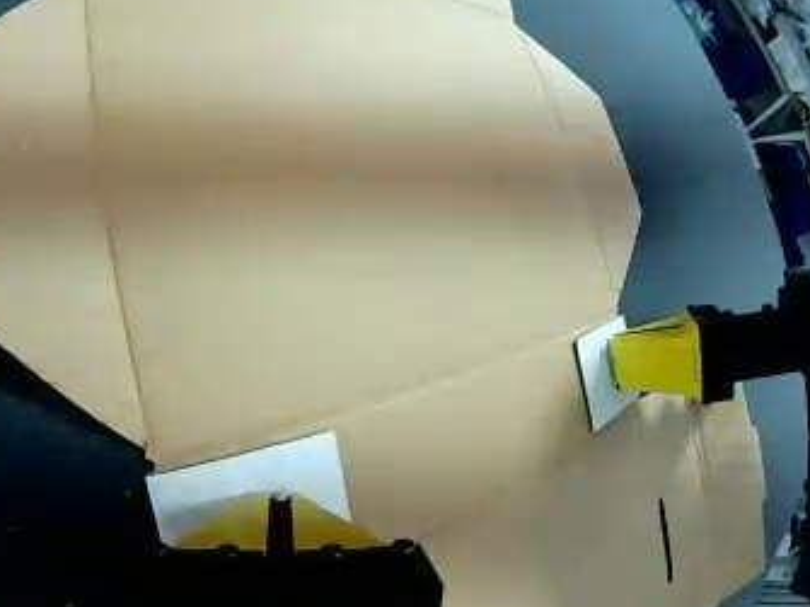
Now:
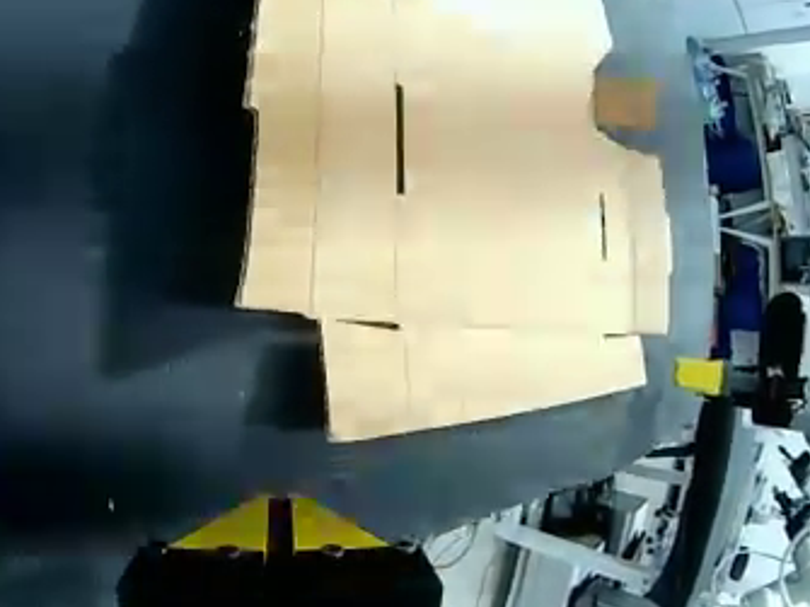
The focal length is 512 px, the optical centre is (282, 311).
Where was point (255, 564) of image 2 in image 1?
on the gripper
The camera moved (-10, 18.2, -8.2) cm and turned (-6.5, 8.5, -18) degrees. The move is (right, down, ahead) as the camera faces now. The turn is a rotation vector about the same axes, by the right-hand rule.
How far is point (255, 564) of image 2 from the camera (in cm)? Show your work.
Match in image 1: it moves with the camera, so can't triangulate
Estimated depth ≈ 8.0 cm
